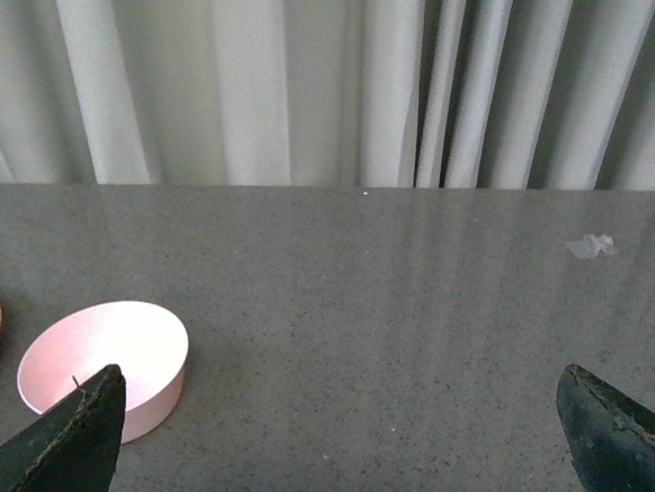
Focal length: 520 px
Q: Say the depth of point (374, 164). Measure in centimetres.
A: I'd estimate 70.1 cm.
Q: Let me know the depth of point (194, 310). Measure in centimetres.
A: It's roughly 47.5 cm from the lens.
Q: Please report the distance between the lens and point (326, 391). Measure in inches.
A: I'd estimate 15.7 in.
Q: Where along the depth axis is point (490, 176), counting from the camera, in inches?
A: The camera is 28.2 in from point (490, 176).
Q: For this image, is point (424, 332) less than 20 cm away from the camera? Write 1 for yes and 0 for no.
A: 0
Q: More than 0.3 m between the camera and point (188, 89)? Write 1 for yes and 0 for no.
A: 1
